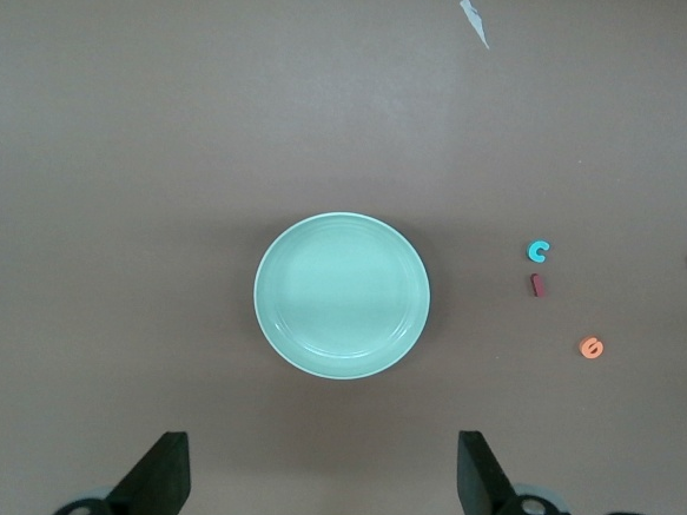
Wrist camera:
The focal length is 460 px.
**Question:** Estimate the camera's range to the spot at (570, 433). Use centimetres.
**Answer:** 56.9cm

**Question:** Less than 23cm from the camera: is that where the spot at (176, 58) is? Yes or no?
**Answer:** no

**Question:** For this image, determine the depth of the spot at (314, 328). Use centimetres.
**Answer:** 54.3cm

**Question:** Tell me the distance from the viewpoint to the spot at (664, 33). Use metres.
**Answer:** 0.464m

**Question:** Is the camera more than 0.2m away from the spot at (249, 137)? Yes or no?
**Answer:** yes

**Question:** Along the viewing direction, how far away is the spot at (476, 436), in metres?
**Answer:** 0.157m

